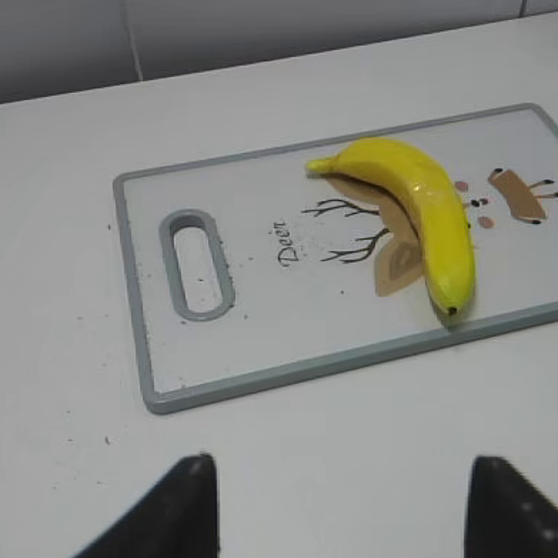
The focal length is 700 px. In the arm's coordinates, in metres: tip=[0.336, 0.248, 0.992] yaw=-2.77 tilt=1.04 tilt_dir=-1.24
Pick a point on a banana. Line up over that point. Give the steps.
Banana: pixel (393, 164)
Spot straight below the gripper: below the image
Gap right in the image ≈ 0.055 m
Gap up in the image ≈ 0.358 m
Image right, in the arm's axes = (cos(yaw), sin(yaw)) = (cos(-2.77), sin(-2.77)) = (-0.932, -0.363)
Image up, in the arm's axes = (-sin(yaw), cos(yaw)) = (0.363, -0.932)
Move = gap right × image right + gap up × image up = 0.055 × (-0.932, -0.363) + 0.358 × (0.363, -0.932) = (0.079, -0.354) m
Target = tip + move = (0.336, 0.248) + (0.079, -0.354) = (0.415, -0.106) m
Distance to move = √(0.079² + (-0.354)²) = 0.363 m
Lined up before moving (within 0.02 m)? 0.363 ≥ 0.02, so no
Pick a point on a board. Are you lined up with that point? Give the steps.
Board: pixel (273, 277)
Spot straight below the gripper: below the image
Gap right in the image ≈ -0.028 m
Gap up in the image ≈ 0.274 m
Image right, in the arm's axes = (cos(yaw), sin(yaw)) = (cos(-2.77), sin(-2.77)) = (-0.932, -0.363)
Image up, in the arm's axes = (-sin(yaw), cos(yaw)) = (0.363, -0.932)
Move = gap right × image right + gap up × image up = -0.028 × (-0.932, -0.363) + 0.274 × (0.363, -0.932) = (0.126, -0.245) m
Target = tip + move = (0.336, 0.248) + (0.126, -0.245) = (0.462, 0.003) m
Distance to move = √(0.126² + (-0.245)²) = 0.276 m
Lined up (within 0.02 m)? 0.276 ≥ 0.02, so no
